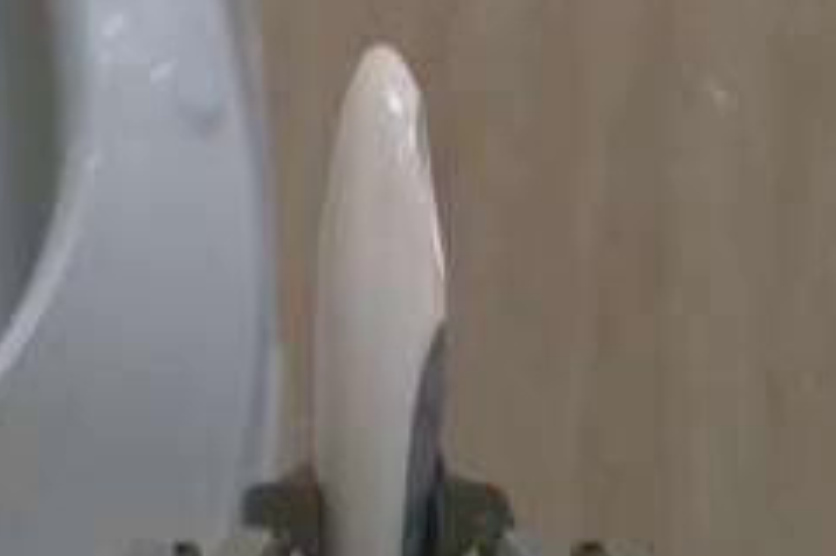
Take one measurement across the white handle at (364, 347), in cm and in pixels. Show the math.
Real size ≈ 2.2 cm
Opposite edges: (314, 346), (440, 350)
Size in the image = sqrt((440 - 314)^2 + (350 - 346)^2) = 126 px
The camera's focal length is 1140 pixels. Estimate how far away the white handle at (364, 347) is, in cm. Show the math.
Depth = focal length * real size / size in the image = 1140 * 2.2 / 126 = 19.9 cm
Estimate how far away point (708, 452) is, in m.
0.63
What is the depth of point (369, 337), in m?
0.20
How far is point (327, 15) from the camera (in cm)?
85.9
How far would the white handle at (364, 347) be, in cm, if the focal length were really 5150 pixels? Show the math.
Depth = focal length * real size / size in the image = 5150 * 2.2 / 126 = 89.9 cm
